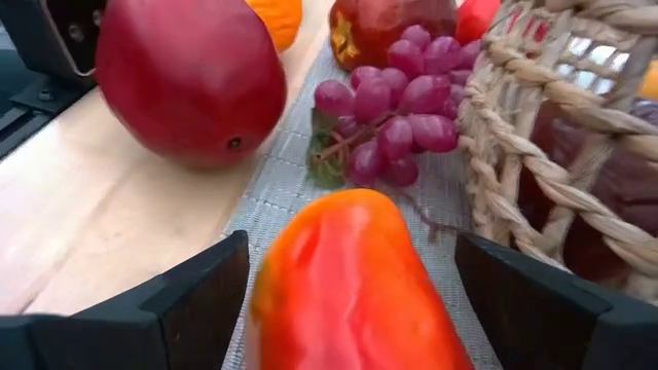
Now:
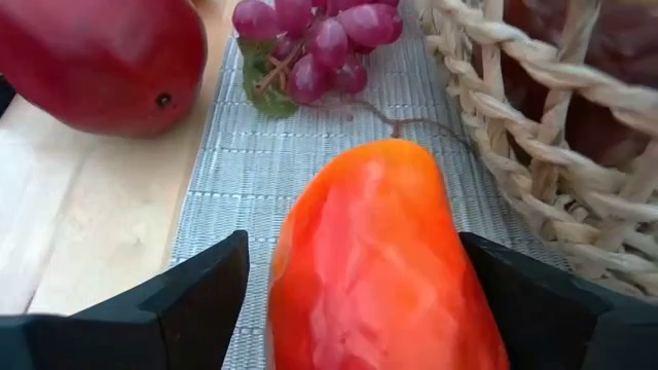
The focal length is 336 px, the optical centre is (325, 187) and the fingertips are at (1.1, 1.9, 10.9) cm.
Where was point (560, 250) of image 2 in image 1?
out of view
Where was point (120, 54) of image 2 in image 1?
[216, 96]
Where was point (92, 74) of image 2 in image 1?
[186, 105]
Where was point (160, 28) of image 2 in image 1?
[256, 84]
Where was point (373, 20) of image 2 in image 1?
[439, 130]
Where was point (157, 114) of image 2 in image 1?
[222, 153]
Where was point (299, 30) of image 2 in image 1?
[367, 118]
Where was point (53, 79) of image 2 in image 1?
[150, 98]
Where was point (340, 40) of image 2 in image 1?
[406, 138]
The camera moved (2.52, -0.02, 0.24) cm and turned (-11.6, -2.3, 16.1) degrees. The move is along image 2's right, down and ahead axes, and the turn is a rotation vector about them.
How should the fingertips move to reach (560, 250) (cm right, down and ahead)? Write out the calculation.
Match in image 1: out of view, so can't triangulate
Depth by eye ≈ 11.2 cm
Right of the camera = (x - centre x) · depth / focal length = (560 - 325) · 11.2 / 336 = 7.8 cm
Down from the camera = (y - centre y) · depth / focal length = (250 - 187) · 11.2 / 336 = 2.1 cm
From the fingertips = (right, down, depth) - fingertips = (7.8, 2.1, 11.2) - (1.1, 1.9, 10.9) = (6.7, 0.2, 0.3) cm
Would the fingertips close on that exact spot? no
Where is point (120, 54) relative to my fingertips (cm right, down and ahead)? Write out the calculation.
Match in image 1: (216, 96)
Lens distortion: small
With the camera's turn undone = (216, 96) rotated by (11.6, 2.3, -16.1) degrees = (192, 56)
Shift in x = 192 - 120 = 72 px
Pixels from centre = 192 - 325 = -133 px
Depth = (focal length · move right - pixels from centre · move ahead) / shift = (336 · 2.52 - (-133) · 0.24) / 72 = (846.72 - (-31.92)) / 72 = 878.64 / 72 = 12.2 cm
Right of the camera = (x - centre x) · depth / focal length = (120 - 325) · 12.2 / 336 = -7.4 cm
Down from the camera = (y - centre y) · depth / focal length = (54 - 187) · 12.2 / 336 = -4.8 cm
From the fingertips = (right, down, depth) - fingertips = (-7.4, -4.8, 12.2) - (1.1, 1.9, 10.9) = (-8.5, -6.7, 1.3) cm
Would the fingertips close on that exact spot? no
